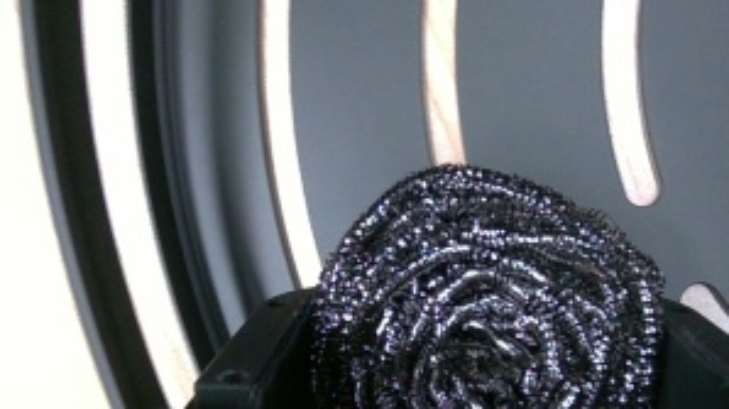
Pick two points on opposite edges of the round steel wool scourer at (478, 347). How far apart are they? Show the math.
True size ≈ 4.8 cm
Endpoints: (313, 306), (652, 391)
Size in pixels = √((652 − 313)² + (391 − 306)²) = 349 px
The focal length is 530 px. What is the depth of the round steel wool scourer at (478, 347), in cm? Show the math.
Distance from the camera = focal length × true size / size in pixels = 530 × 4.8 / 349 = 7.3 cm
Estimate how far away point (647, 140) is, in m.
0.118
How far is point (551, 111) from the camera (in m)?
0.121
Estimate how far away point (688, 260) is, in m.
0.119
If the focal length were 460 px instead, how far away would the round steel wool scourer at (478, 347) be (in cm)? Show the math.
Distance from the camera = focal length × true size / size in pixels = 460 × 4.8 / 349 = 6.3 cm
